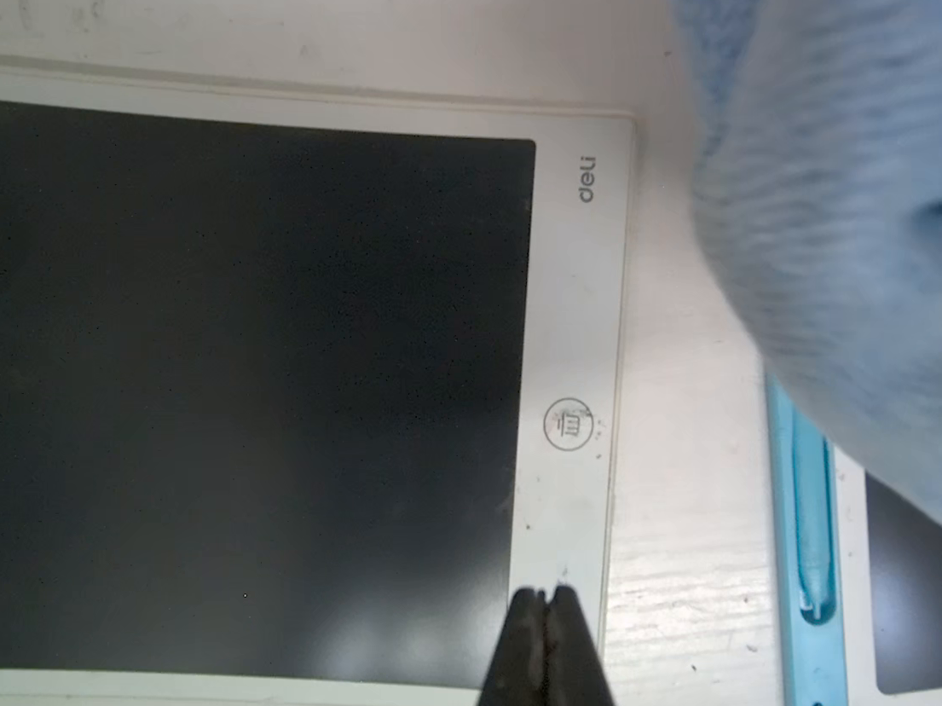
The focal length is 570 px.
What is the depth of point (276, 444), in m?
0.152
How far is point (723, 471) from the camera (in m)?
0.159
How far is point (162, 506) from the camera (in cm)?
15.1
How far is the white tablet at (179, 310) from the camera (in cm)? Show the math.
Real size ≈ 15.2 cm
Edge pixels: (170, 696), (185, 79)
Apparent size = √((185 − 170)² + (696 − 79)²) = 617 px
Distance from the camera = focal length × real size / apparent size = 570 × 15.2 / 617 = 14.0 cm
